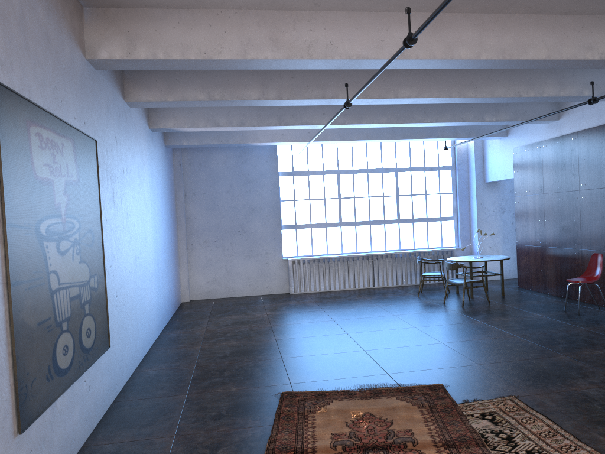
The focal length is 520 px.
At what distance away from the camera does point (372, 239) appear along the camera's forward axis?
13.4 m

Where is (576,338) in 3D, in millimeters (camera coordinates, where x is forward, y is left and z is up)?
(7064, -3406, -1349)

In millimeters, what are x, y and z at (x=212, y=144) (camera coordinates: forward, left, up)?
(11009, 2354, 1975)

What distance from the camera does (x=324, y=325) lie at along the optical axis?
8.79m

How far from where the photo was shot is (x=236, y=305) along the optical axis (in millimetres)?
11435

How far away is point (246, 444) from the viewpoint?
4.22 meters

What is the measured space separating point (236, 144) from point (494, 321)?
6340mm

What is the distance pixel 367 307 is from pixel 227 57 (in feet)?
20.2

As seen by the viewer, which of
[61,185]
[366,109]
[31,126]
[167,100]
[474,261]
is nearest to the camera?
[31,126]

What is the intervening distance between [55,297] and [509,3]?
5.20 metres

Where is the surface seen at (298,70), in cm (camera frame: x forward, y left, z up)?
(731, 38, 234)

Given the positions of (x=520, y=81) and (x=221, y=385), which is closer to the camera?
(x=221, y=385)

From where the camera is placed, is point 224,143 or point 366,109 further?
point 224,143

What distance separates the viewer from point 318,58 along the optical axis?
18.1 ft

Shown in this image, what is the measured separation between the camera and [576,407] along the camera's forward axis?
15.2ft

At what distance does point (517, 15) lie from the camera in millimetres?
5877

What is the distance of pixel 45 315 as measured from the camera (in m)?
3.67

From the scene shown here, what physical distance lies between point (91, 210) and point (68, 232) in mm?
780

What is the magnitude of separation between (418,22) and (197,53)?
7.83ft

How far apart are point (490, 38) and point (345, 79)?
2227 mm

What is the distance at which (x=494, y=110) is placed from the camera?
9.93 metres

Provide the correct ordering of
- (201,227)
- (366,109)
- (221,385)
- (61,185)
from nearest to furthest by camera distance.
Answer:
1. (61,185)
2. (221,385)
3. (366,109)
4. (201,227)

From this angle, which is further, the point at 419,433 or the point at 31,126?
the point at 419,433
